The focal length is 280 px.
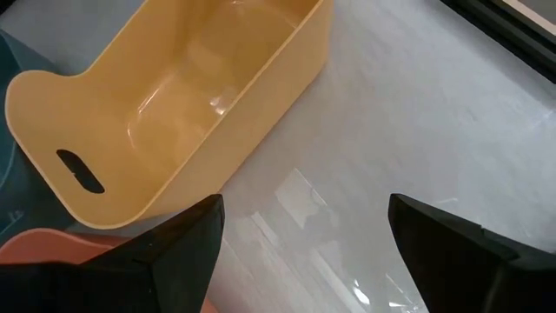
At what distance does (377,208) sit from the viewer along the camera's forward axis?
0.889 feet

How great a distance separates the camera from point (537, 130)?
251 millimetres

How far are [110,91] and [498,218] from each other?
1.344 ft

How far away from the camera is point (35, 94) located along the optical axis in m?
0.252

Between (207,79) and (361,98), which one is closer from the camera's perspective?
(361,98)

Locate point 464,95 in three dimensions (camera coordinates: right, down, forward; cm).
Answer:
(17.6, -6.0, 27.0)

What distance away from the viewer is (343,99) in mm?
298

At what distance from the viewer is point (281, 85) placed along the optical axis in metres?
0.238

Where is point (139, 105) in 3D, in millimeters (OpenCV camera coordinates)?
(-176, -64, 348)

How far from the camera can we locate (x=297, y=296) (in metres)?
0.273

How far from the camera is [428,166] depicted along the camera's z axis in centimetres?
26.7

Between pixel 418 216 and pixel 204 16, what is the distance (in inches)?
13.70

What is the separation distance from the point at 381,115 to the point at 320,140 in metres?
0.067

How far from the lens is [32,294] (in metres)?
0.036

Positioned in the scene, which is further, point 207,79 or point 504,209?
point 207,79

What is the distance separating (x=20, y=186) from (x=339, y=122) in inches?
11.54

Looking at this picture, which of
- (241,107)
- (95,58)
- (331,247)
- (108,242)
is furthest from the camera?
(95,58)

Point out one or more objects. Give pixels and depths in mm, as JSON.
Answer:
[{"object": "yellow plastic bin", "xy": [175, 96], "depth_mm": 344}]
